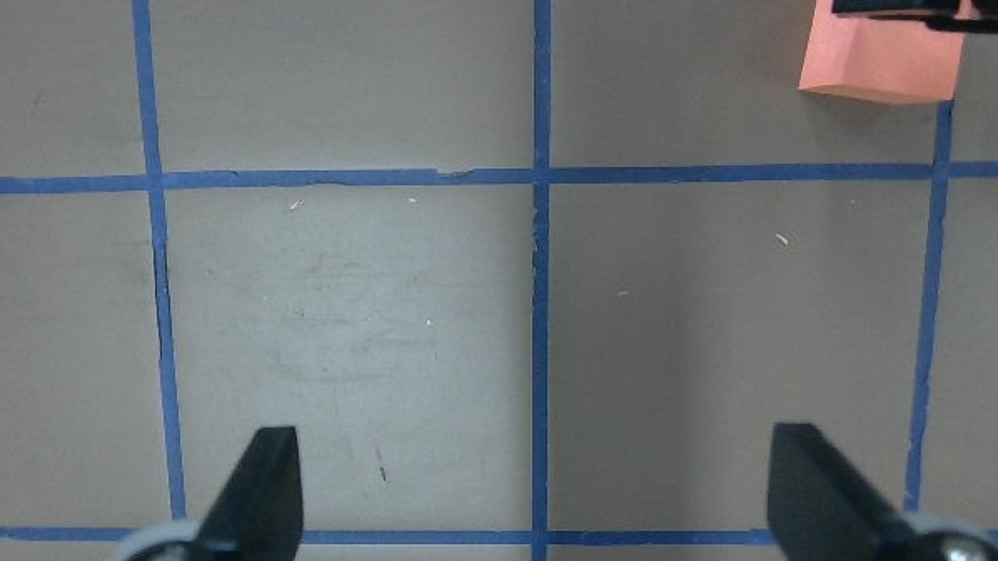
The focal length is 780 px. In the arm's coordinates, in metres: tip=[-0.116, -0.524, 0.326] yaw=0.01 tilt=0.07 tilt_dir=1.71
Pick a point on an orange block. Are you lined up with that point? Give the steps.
Orange block: pixel (870, 60)
Going straight down, the gripper lands at: (513, 241)
Gap right in the image ≈ 0.185 m
Gap up in the image ≈ 0.099 m
Image right, in the arm's axes = (cos(yaw), sin(yaw)) = (cos(0.01), sin(0.01)) = (1.000, 0.010)
Image up, in the arm's axes = (-sin(yaw), cos(yaw)) = (-0.010, 1.000)
Move = gap right × image right + gap up × image up = 0.185 × (1.000, 0.010) + 0.099 × (-0.010, 1.000) = (0.184, 0.101) m
Target = tip + move = (-0.116, -0.524) + (0.184, 0.101) = (0.068, -0.423) m
Length of the move = √(0.184² + 0.101²) = 0.210 m
Lined up (within 0.02 m)? 0.210 ≥ 0.02, so no
